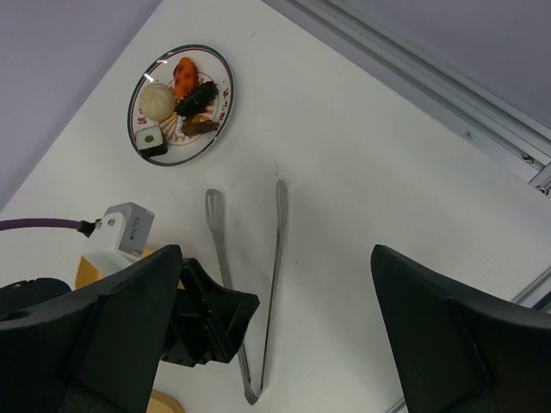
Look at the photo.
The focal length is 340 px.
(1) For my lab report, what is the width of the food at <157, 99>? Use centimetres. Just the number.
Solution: 5.7
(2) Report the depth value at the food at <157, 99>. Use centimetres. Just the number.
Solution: 51.7
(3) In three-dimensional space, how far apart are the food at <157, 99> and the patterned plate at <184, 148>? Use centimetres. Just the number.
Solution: 8.6
